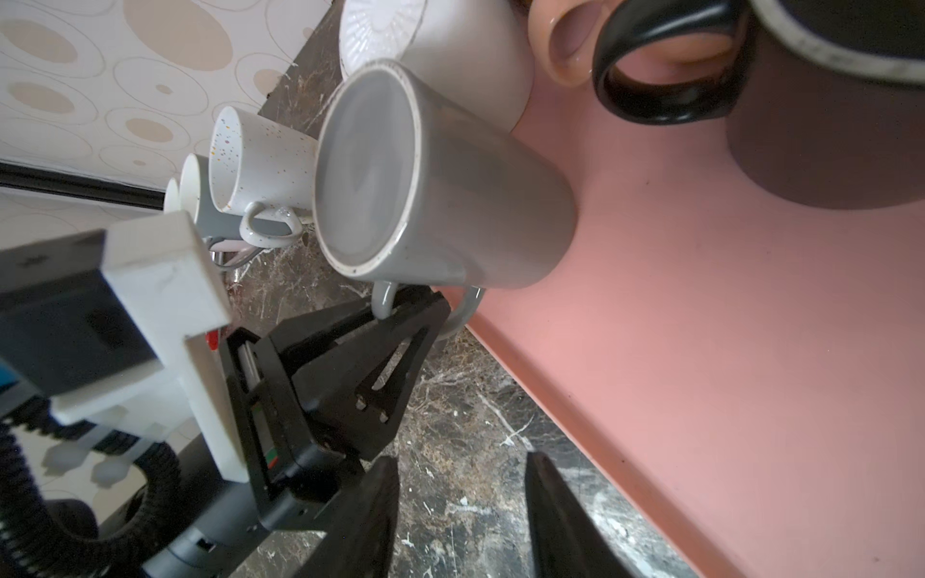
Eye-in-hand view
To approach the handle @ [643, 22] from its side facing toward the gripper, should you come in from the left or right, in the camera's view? left
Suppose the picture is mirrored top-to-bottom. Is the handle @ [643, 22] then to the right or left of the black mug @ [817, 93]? left
